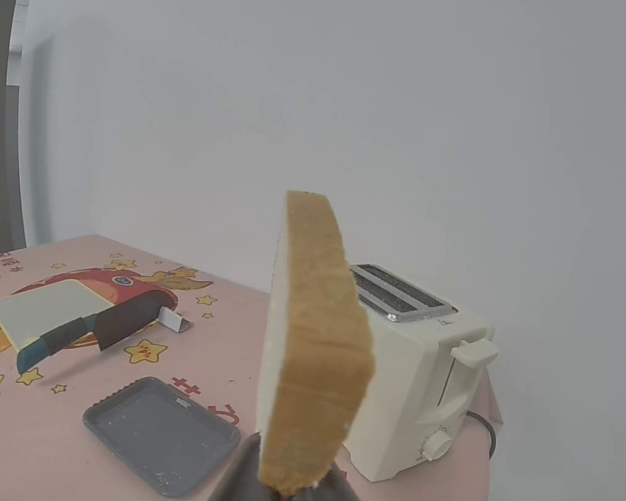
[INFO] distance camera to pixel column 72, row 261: 69.8 centimetres
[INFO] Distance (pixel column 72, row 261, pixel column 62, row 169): 51.9 centimetres
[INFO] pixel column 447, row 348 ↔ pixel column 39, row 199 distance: 157.4 centimetres
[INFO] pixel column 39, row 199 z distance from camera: 109.8 centimetres
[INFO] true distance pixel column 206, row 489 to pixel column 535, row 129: 60.1 centimetres
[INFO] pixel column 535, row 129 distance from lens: 41.0 centimetres
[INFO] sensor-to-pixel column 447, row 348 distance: 24.5 centimetres
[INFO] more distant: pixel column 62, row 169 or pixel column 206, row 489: pixel column 62, row 169
